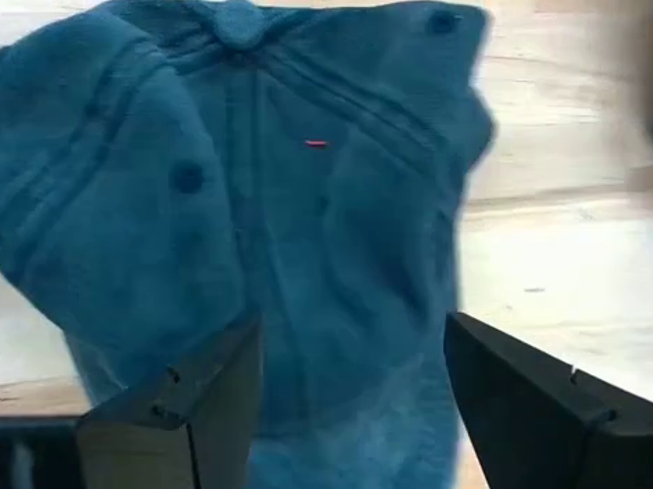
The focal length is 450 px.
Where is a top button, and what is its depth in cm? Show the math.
Location: (239, 22)
Edge pixels: (216, 24), (264, 24)
Apparent span = 264 − 216 = 48 px
Physical span ≈ 1.7 cm
Distance from the camera = focal length × physical span ÷ apparent span = 450 × 1.7 ÷ 48 = 15.9 cm
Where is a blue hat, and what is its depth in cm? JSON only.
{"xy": [196, 159], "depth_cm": 15.1}
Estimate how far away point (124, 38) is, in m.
0.141
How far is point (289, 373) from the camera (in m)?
0.166
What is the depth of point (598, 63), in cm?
20.7
